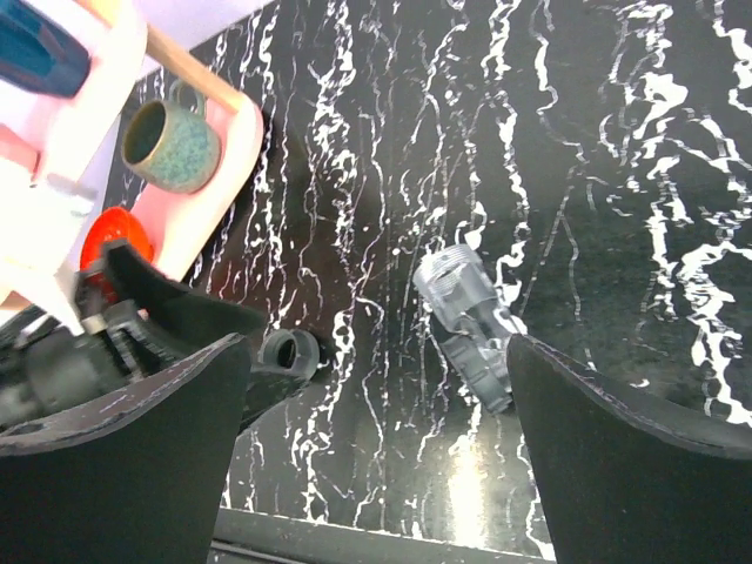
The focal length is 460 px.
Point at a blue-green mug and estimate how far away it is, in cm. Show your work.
Position in the image: (170, 147)
Endpoints: (136, 112), (216, 165)
Span in the image = √((216 − 136)² + (165 − 112)²) = 96 px
Physical span ≈ 11.6 cm
Distance from the camera = focal length × physical span / span in the image = 460 × 11.6 / 96 = 55.6 cm
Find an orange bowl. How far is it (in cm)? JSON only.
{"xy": [115, 223], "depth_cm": 61.2}
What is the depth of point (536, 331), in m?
0.367
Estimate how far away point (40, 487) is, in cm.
6.0
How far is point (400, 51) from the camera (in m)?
0.522
